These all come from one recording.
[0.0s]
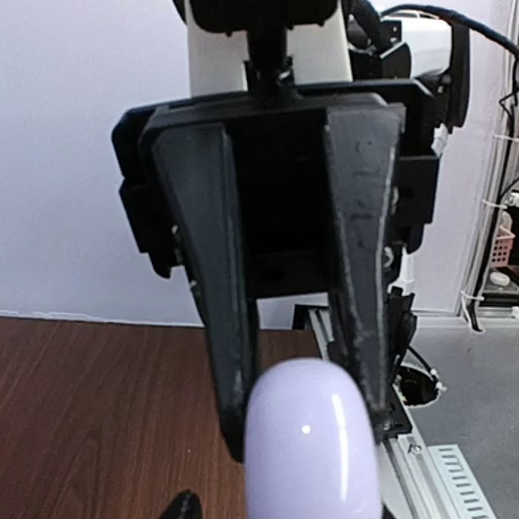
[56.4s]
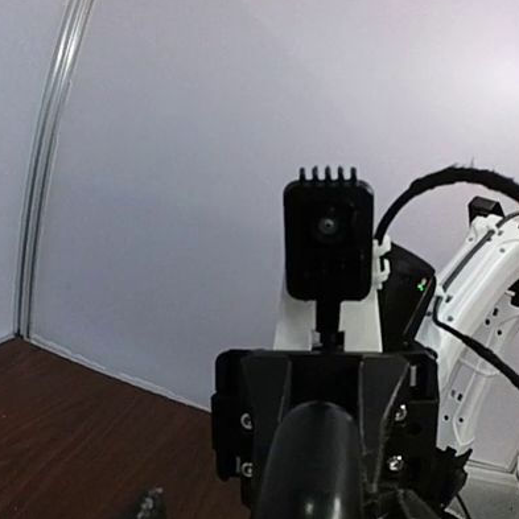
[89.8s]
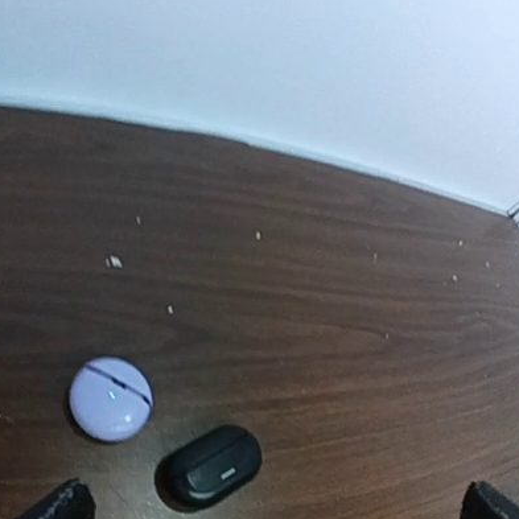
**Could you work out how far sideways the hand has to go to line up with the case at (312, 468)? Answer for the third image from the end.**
right 5 mm

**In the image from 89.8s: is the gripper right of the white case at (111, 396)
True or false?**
true

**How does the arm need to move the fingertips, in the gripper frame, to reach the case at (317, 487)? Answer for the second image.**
right 8 mm / up 15 mm / back 5 mm

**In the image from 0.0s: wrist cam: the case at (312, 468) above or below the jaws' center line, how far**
up 38 mm

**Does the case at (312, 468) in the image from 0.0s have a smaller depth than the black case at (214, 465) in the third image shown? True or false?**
true

